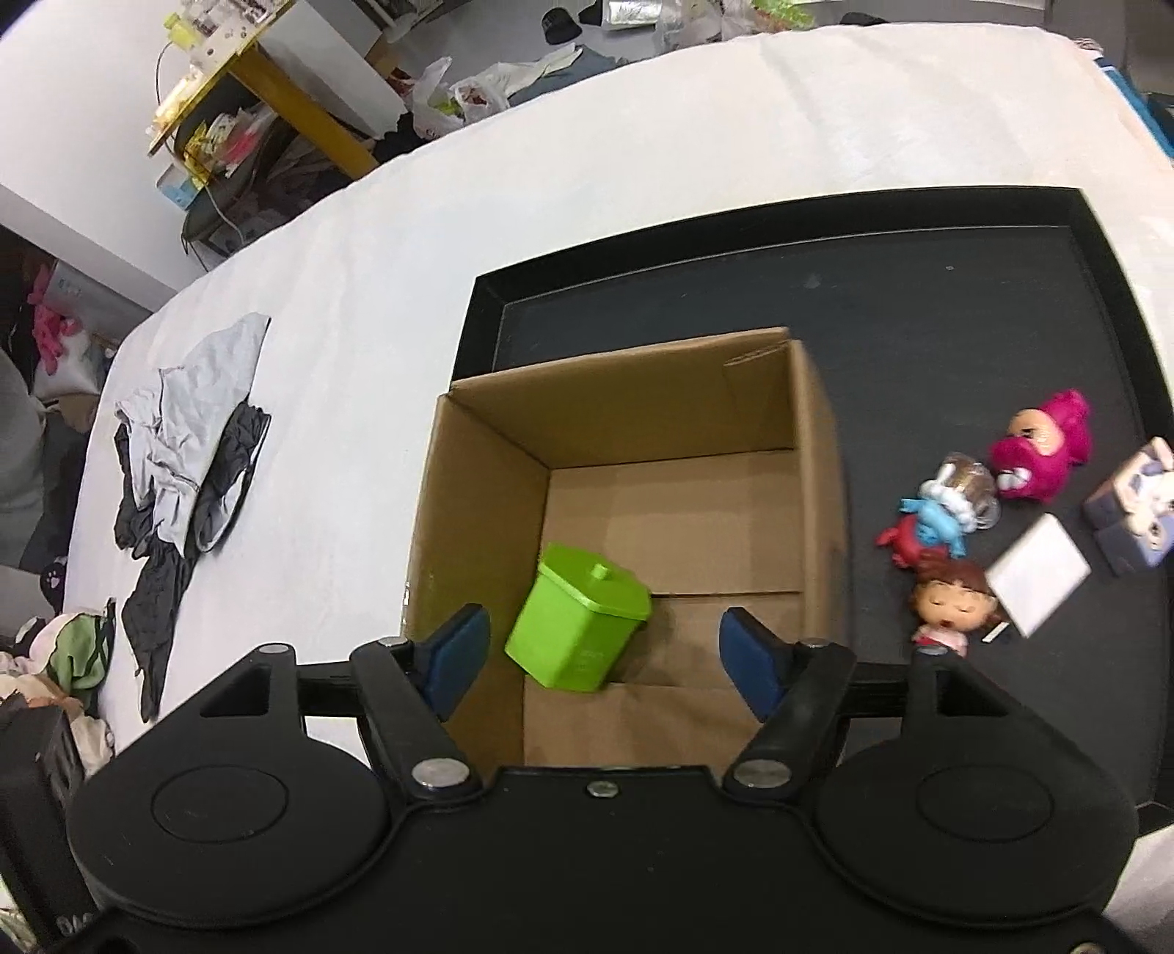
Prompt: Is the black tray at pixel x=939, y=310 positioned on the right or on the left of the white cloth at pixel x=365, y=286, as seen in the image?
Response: right

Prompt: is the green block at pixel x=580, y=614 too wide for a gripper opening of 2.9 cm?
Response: yes

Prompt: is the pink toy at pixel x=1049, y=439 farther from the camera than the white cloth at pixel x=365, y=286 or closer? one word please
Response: closer

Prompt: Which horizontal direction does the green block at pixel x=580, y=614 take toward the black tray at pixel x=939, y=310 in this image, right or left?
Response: right

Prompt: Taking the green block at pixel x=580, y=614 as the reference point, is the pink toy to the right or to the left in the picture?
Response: right

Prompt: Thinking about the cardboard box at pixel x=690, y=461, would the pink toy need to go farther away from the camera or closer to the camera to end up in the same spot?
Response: farther

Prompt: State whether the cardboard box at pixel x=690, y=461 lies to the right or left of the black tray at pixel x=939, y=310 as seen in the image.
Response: left

